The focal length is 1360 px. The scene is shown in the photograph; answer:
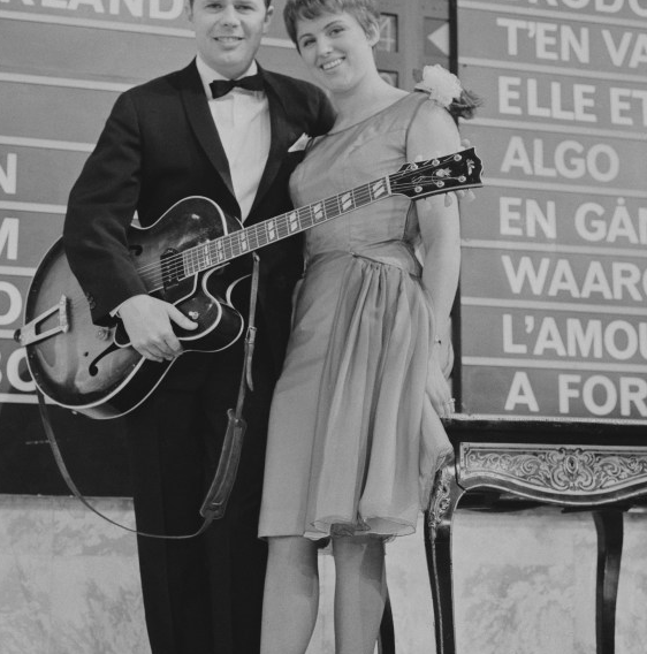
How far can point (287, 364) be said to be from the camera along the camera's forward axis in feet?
8.65

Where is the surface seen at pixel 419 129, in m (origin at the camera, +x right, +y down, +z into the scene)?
(0.18, -0.37, 2.59)

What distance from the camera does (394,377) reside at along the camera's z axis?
8.23ft

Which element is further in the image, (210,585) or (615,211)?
(615,211)

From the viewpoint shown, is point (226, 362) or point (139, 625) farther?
point (139, 625)

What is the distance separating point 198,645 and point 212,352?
0.57 meters

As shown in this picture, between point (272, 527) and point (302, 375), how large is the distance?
29 centimetres

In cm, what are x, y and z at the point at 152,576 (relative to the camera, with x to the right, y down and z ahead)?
(-33, 49, 262)

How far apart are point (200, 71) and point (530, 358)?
1.41 m

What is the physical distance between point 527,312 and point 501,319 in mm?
85

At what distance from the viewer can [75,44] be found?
359 cm

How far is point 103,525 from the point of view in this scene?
3416mm

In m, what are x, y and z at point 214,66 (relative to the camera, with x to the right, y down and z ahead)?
(-0.22, -0.54, 2.80)

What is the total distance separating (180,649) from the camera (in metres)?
2.60

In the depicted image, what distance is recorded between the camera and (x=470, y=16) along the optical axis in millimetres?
3907

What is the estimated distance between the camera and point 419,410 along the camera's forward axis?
2508 millimetres

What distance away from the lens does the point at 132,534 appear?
344 centimetres

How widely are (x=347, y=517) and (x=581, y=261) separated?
170 centimetres

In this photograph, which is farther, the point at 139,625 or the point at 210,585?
the point at 139,625

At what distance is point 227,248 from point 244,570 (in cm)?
62

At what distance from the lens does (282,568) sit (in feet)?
8.30
